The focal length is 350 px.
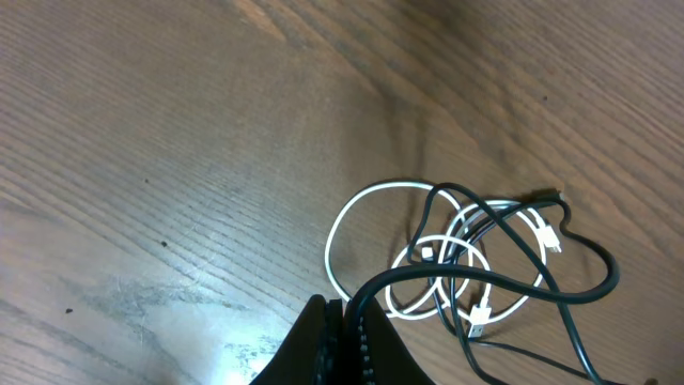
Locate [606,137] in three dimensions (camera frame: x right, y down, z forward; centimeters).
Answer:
(20.7, -4.4, 27.1)

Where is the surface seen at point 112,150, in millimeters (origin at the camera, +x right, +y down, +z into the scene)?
(-157, -29, 233)

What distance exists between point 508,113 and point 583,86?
0.214ft

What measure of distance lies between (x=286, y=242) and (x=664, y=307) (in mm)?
318

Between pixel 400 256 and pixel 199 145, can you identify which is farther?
pixel 400 256

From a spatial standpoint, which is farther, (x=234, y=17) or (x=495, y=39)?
(x=495, y=39)

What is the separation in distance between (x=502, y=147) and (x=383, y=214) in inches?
4.13

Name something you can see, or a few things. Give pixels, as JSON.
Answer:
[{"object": "white cable", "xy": [398, 183]}, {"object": "black cable", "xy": [429, 272]}]

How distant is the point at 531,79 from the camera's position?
0.261 m

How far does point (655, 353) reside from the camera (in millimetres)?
291

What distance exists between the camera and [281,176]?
246 millimetres

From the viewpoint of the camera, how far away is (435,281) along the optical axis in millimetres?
264

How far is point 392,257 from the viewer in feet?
0.852

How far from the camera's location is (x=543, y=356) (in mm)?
280

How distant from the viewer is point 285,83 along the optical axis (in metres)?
0.242

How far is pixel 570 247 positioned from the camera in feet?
0.902

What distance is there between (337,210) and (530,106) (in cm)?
16.7
